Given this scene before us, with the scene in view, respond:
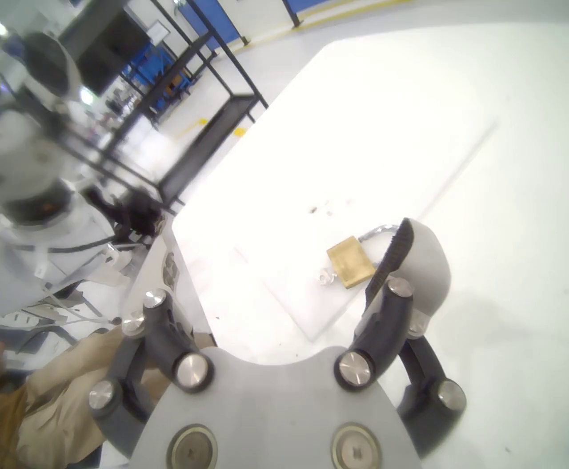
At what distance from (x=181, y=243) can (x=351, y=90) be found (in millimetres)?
444

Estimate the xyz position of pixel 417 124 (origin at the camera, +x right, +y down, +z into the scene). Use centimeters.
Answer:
(17.3, -12.5, 25.8)

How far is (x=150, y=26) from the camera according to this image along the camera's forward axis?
10.957 ft

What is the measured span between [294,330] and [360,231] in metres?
0.130

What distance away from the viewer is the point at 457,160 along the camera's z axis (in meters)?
0.211

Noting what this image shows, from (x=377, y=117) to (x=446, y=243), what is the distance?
20.7 centimetres

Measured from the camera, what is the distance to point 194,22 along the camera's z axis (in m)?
3.567

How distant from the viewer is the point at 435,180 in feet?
0.707

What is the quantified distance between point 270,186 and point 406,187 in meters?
0.210

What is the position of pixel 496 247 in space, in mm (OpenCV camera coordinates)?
(179, 18, 164)

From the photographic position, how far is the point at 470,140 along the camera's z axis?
0.695 feet

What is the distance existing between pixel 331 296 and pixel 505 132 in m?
0.243

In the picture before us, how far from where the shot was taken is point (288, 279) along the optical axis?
0.263 metres

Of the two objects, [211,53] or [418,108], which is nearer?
[418,108]

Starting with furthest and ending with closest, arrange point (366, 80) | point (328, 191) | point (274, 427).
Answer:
point (366, 80) > point (328, 191) > point (274, 427)

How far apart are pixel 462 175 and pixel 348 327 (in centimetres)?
18.8

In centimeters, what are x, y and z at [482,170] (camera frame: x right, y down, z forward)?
(19.7, -5.2, 19.3)

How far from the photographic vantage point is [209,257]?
0.374m

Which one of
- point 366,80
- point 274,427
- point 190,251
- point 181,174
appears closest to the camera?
point 274,427

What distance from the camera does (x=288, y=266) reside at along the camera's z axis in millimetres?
272

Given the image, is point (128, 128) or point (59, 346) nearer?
point (128, 128)

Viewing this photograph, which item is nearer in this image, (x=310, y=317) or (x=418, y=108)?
(x=310, y=317)

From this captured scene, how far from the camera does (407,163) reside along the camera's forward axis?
24.3 centimetres
